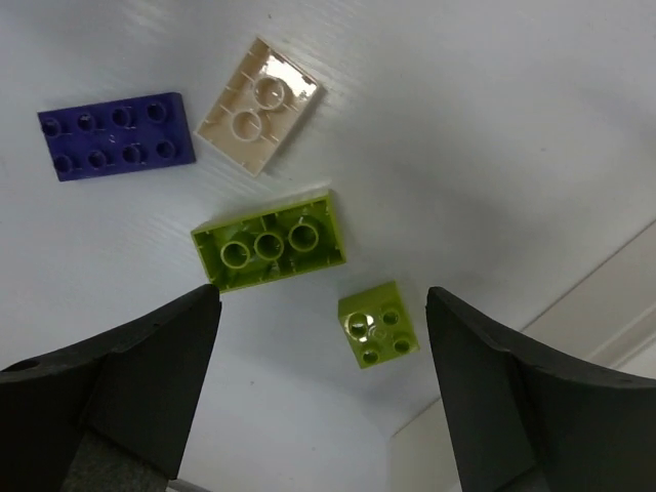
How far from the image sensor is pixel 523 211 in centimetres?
19.4

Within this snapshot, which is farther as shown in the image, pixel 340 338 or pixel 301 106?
pixel 340 338

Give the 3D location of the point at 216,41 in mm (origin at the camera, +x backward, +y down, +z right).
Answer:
(-174, -88, -53)

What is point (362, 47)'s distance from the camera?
174mm

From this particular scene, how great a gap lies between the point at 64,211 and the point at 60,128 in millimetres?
43

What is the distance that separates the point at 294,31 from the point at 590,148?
144 mm

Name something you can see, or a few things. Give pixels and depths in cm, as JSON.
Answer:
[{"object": "counter", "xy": [492, 124], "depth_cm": 18.2}, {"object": "long lime green brick", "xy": [270, 244], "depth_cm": 18.5}, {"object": "small lime green brick", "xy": [380, 325], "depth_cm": 19.2}, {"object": "overturned cream brick", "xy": [260, 120], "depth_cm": 16.4}, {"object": "dark purple brick", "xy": [117, 136], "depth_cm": 17.9}, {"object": "white tray", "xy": [625, 309], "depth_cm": 16.9}]

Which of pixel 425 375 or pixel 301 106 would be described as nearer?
pixel 301 106

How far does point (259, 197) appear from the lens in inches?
7.64

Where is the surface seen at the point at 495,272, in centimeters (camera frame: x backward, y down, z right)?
(-20.3, 1.5, 8.0)

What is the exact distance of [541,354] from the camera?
0.274 ft

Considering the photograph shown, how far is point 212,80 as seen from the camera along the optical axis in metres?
0.18

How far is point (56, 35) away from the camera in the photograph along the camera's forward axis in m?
0.17

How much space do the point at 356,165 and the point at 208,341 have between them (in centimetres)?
10.2

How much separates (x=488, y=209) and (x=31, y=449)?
0.607 feet

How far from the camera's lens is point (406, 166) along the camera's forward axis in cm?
18.9

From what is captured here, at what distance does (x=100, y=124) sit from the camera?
17.8 centimetres

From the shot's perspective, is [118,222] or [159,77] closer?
[159,77]
